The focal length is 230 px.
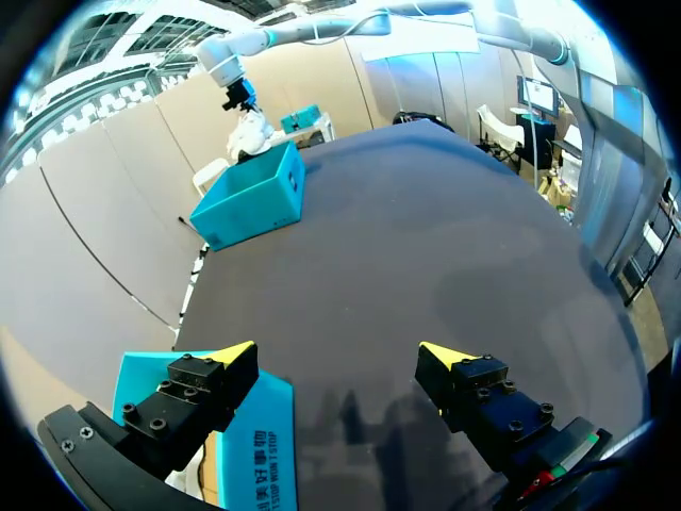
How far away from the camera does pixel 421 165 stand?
0.612 m

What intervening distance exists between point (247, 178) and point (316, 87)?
1781mm

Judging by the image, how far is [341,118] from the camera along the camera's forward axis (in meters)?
2.075

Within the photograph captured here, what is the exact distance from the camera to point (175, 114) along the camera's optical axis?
156.3 centimetres

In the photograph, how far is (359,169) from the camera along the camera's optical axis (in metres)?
0.696

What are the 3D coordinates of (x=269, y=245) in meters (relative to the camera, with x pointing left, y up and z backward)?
(0.175, 0.039, -0.551)

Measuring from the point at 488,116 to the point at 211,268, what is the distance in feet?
7.986

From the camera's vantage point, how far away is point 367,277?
1.295 ft

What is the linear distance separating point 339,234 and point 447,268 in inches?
9.57

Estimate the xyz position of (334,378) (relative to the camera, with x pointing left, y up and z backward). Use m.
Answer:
(0.006, -0.167, -0.289)

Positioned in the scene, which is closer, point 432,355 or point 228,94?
point 432,355

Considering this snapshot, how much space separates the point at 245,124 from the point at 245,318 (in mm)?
522

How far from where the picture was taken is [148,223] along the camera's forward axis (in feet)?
4.514

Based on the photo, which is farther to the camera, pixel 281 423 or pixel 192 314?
pixel 192 314

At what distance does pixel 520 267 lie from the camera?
301mm

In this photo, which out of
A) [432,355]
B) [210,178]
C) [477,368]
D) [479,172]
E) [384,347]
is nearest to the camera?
[477,368]

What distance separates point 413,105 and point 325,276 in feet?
7.422

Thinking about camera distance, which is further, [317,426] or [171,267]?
[171,267]

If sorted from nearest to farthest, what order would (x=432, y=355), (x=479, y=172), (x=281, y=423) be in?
(x=432, y=355) < (x=281, y=423) < (x=479, y=172)

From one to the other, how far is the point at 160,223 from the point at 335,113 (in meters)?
2.056

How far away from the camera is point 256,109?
1.871ft

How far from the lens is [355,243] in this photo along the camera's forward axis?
1.521 feet

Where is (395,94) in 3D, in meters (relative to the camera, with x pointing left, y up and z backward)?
(-0.577, 1.704, -1.792)
